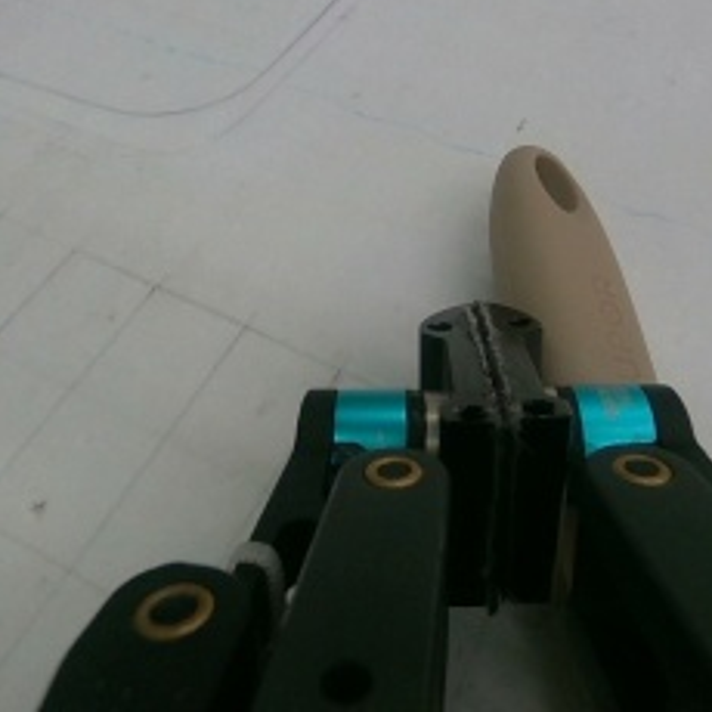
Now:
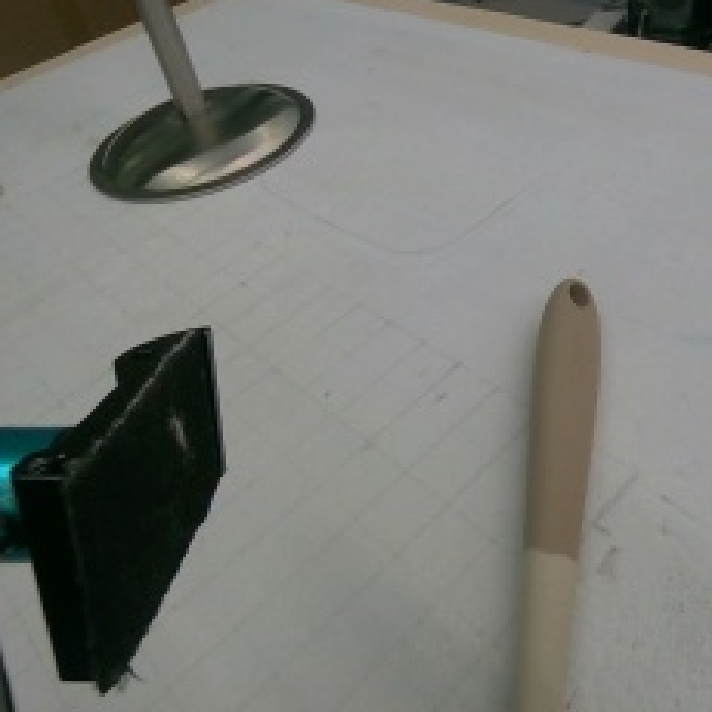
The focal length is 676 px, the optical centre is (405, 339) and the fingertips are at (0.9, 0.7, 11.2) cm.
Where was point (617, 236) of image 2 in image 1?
[564, 51]
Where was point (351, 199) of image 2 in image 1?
[13, 6]
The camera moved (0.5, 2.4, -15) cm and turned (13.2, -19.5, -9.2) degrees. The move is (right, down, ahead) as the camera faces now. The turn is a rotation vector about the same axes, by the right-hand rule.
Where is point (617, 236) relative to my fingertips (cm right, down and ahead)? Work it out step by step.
In image 1: (564, 51)
Lens distortion: small
With the camera's turn undone = (564, 51) rotated by (-13.2, 19.5, 9.2) degrees = (856, 242)
Disparity in x = 856 - 617 = 239 px
Pixels from centre = 856 - 405 = 451 px
Depth = (focal length * move right - pixels from centre * move ahead) / disparity = (676 * 0.5 - 451 * (-15)) / 239 = (338 - (-6765)) / 239 = 7103 / 239 = 29.7 cm
Right of the camera = (x - centre x) * depth / focal length = (617 - 405) * 29.7 / 676 = 9.3 cm
Down from the camera = (y - centre y) * depth / focal length = (236 - 339) * 29.7 / 676 = -4.5 cm
From the fingertips = (right, down, depth) - fingertips = (9.3, -4.5, 29.7) - (0.9, 0.7, 11.2) = (8.4, -5.2, 18.5) cm
Between the fingers? no
